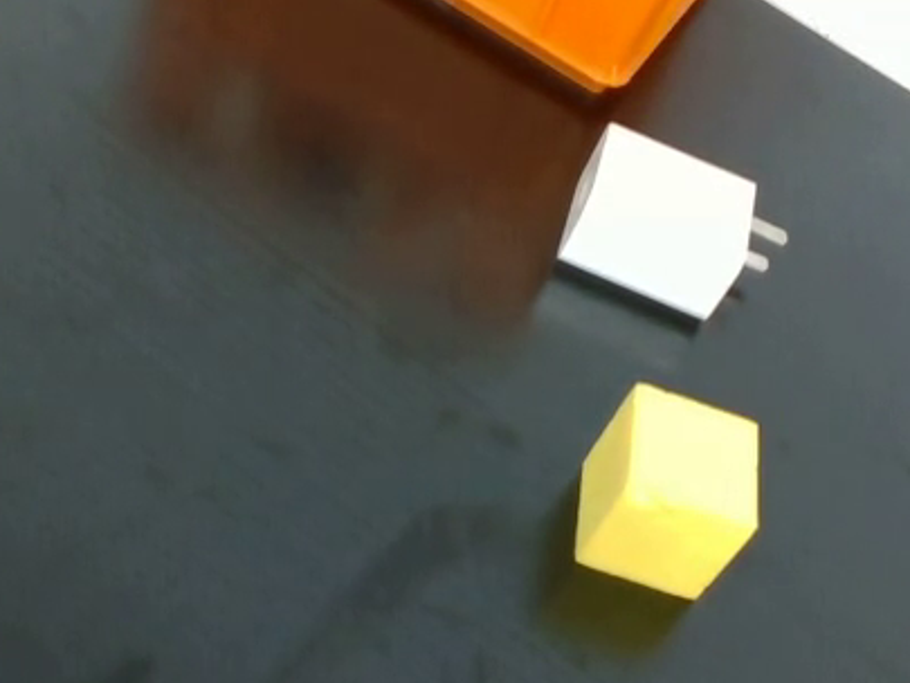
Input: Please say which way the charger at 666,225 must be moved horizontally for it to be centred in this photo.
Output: left
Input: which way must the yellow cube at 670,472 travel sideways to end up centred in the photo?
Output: left
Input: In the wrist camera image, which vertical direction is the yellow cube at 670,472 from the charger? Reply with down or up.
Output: down
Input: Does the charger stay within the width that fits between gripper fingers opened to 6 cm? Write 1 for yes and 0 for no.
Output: 1
